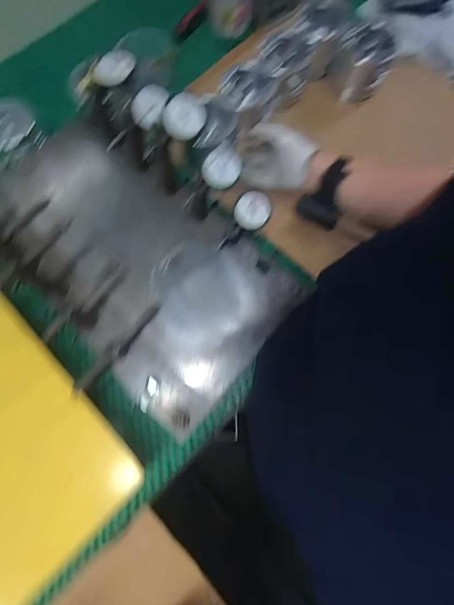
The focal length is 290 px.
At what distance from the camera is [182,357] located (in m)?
0.415

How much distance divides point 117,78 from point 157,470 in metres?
0.605

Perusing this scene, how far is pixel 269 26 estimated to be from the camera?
90.5 cm

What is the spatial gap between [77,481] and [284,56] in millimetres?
1084

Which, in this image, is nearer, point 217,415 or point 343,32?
point 217,415

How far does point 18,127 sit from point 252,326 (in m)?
0.619

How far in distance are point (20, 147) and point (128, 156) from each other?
290 millimetres

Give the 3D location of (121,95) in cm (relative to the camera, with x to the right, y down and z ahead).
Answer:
(-15.7, -30.7, 40.9)

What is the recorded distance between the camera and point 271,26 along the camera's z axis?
90.6cm

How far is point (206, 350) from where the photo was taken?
425mm

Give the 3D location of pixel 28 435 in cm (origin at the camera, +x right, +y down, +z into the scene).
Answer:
(-47.0, 31.3, 64.7)

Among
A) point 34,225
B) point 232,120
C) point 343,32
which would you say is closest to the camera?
point 34,225

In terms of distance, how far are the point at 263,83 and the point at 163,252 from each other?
48.1 centimetres

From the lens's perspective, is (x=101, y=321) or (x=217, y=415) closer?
(x=101, y=321)

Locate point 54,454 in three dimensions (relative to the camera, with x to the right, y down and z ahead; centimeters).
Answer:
(-40.9, 35.9, 65.3)

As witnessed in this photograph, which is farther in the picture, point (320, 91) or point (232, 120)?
point (320, 91)

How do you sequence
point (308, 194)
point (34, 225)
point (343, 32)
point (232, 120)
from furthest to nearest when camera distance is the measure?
point (343, 32) → point (232, 120) → point (308, 194) → point (34, 225)

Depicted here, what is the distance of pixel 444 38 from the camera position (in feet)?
2.588

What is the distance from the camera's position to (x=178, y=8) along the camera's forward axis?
70.8 cm

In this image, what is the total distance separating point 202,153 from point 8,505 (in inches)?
32.53

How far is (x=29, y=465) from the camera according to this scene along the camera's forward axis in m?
0.622

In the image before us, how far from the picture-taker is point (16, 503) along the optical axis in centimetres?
58.0

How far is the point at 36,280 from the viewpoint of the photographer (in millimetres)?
381
